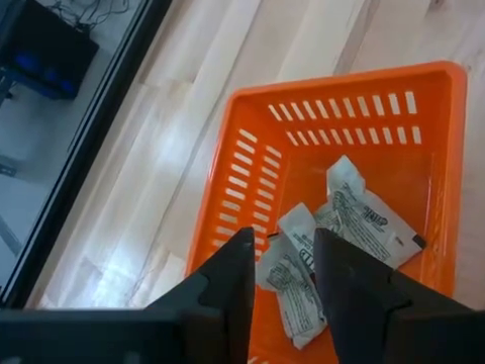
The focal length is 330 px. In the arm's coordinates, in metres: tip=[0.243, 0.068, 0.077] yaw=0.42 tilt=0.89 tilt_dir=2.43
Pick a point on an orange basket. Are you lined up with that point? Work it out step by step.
Orange basket: at (253, 172)
Going straight down, the gripper lands at: (346, 277)
Offset right in the image ≈ -0.039 m
Offset up in the image ≈ 0.057 m
Image right, in the arm's axes = (cos(yaw), sin(yaw)) = (cos(0.42), sin(0.42)) = (0.913, 0.408)
Image up, in the arm's axes = (-sin(yaw), cos(yaw)) = (-0.408, 0.913)
Move = offset right * image right + offset up * image up = -0.039 * (0.913, 0.408) + 0.057 * (-0.408, 0.913) = (-0.059, 0.036) m
Target = tip + move = (0.243, 0.068) + (-0.059, 0.036) = (0.184, 0.104) m
Distance to move = sqrt((-0.059)^2 + 0.036^2) = 0.069 m
Lined up (within 0.02 m)? 0.069 >= 0.02, so no
